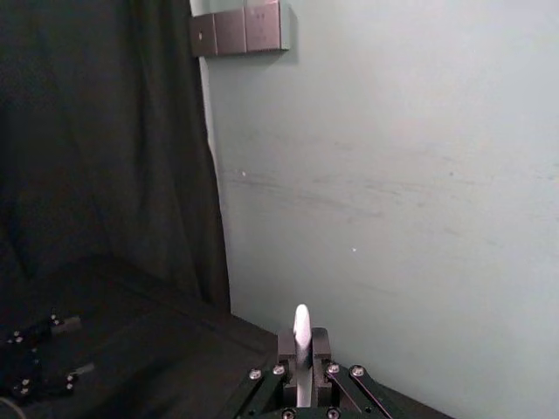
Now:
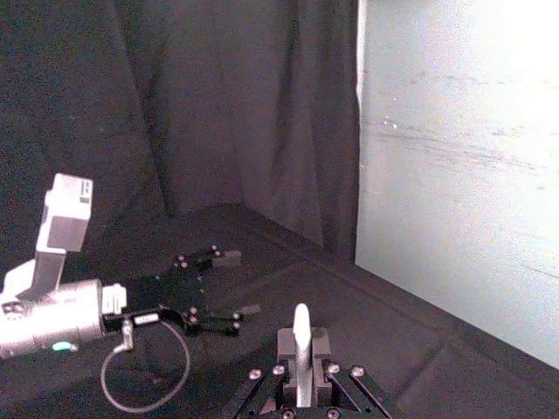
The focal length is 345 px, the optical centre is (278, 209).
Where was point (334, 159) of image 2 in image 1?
[197, 204]
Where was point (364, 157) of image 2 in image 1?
[225, 200]
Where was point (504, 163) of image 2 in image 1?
[324, 203]
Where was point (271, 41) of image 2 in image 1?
[122, 104]
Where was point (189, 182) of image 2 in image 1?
[47, 239]
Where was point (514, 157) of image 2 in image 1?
[329, 199]
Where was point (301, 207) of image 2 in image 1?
[172, 250]
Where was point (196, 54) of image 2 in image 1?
[43, 119]
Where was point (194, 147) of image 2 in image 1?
[50, 206]
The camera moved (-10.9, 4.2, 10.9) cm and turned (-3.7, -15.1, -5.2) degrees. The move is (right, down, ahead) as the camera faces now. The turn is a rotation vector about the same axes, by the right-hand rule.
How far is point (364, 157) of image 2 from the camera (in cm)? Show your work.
Same point in image 1: (225, 200)
Lens distortion: small
With the camera's turn undone = (225, 200) rotated by (3.7, 15.1, 5.2) degrees = (318, 177)
Shift in x = 318 - 364 = -46 px
Pixels from centre = 318 - 278 = 40 px
Depth = (focal length · move right - pixels from centre · move ahead) / shift = (345 · (-10.9) - 40 · 10.9) / (-46) = (-3760.5 - 436) / (-46) = -4196.5 / (-46) = 91.2 cm
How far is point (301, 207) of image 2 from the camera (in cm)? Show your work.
Same point in image 1: (172, 250)
Lens distortion: small
With the camera's turn undone = (172, 250) rotated by (3.7, 15.1, 5.2) degrees = (264, 221)
Shift in x = 264 - 301 = -37 px
Pixels from centre = 264 - 278 = -14 px
Depth = (focal length · move right - pixels from centre · move ahead) / shift = (345 · (-10.9) - (-14) · 10.9) / (-37) = (-3760.5 - (-152.6)) / (-37) = -3607.9 / (-37) = 97.5 cm
